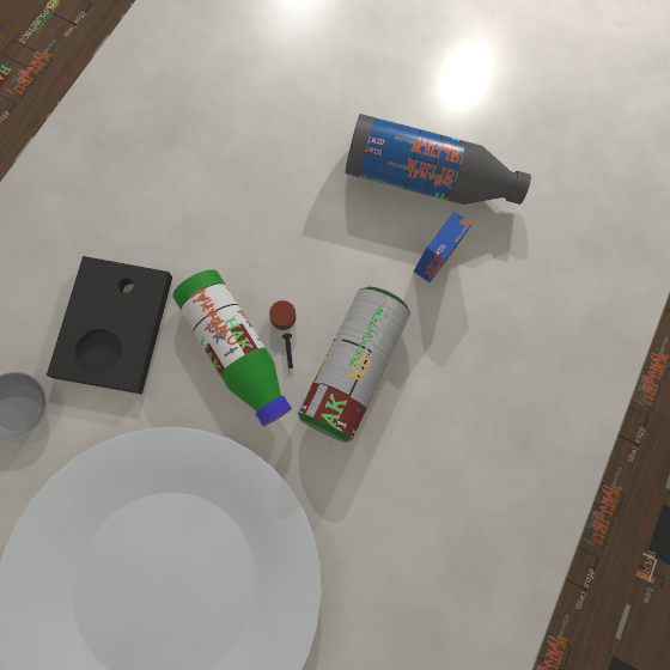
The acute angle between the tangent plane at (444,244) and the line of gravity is 89°.
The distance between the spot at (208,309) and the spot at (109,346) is 0.107 meters.
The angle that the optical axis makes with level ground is 76°.
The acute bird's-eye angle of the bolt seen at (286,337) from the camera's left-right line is 83°.
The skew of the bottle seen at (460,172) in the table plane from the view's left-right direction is 14°.
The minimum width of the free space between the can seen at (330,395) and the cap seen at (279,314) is 0.043 meters.
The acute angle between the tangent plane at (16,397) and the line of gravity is 90°.
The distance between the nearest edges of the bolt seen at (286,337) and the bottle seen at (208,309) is 0.015 meters.
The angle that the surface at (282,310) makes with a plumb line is 90°.
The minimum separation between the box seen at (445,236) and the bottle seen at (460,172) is 0.031 meters.
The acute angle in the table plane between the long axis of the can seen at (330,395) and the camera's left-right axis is 64°.
